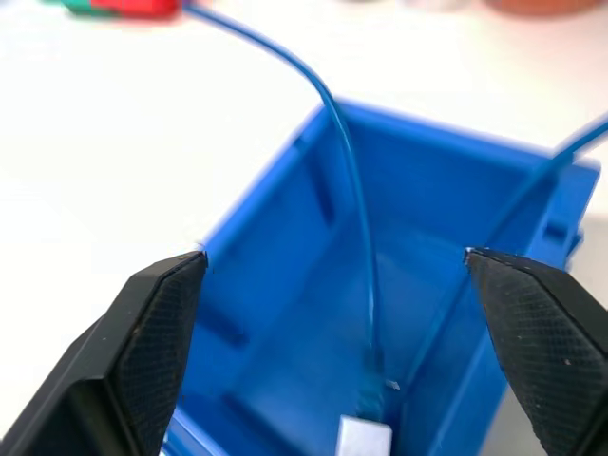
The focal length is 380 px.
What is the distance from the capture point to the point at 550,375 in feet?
0.22

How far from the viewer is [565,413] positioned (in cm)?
6.3

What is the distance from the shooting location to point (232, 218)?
172 millimetres

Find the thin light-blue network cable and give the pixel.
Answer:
(355, 172)

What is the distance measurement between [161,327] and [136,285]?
0.42 inches

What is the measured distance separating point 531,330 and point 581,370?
13 mm

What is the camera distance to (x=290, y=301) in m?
0.22

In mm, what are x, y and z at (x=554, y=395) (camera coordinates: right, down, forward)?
(46, 30, 67)

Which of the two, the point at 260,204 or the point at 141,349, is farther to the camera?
the point at 260,204

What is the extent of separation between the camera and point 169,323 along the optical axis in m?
0.07

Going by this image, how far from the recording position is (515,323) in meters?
0.08

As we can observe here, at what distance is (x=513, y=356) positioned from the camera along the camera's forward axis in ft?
0.26

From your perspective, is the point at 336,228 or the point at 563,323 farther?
the point at 336,228

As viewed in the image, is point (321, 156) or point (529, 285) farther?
point (321, 156)

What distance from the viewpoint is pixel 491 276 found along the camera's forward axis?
9.0 cm

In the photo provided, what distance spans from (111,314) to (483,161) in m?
0.15

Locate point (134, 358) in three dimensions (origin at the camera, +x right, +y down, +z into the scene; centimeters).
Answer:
(-2.7, 2.2, 6.1)

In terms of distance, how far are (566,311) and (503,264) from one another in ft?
0.07
